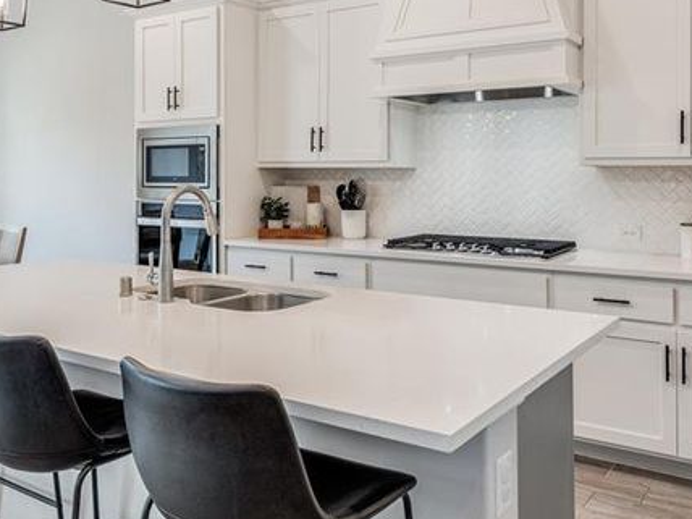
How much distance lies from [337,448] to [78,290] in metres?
1.35

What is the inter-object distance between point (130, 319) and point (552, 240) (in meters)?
2.53

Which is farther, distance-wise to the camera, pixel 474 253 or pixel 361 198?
pixel 361 198

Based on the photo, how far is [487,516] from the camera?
158cm

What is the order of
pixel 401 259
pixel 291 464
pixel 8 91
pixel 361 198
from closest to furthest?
1. pixel 291 464
2. pixel 401 259
3. pixel 361 198
4. pixel 8 91

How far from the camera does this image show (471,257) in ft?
11.9

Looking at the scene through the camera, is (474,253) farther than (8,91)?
No

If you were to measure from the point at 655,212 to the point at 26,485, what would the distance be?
3010 mm

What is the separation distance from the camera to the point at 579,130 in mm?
3703

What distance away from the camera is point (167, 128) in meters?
4.87

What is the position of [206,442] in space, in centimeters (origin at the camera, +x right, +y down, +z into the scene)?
(-24, 31, 133)

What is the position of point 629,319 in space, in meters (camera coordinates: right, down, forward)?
(1.21, 0.25, 3.29)

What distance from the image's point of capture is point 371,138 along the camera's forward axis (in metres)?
4.30

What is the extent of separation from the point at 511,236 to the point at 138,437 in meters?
3.06

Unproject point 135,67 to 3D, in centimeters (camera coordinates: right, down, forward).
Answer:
(-155, -141, 547)

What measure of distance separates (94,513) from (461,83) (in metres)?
2.54

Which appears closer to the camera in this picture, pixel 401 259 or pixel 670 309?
pixel 670 309

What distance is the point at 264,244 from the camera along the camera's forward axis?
4.42 m

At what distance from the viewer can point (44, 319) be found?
2.18m

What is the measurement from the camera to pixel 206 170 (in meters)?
4.61

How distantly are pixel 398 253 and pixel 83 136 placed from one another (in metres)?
3.45

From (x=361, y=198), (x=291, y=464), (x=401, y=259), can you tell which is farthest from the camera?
(x=361, y=198)

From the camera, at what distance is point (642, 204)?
379cm
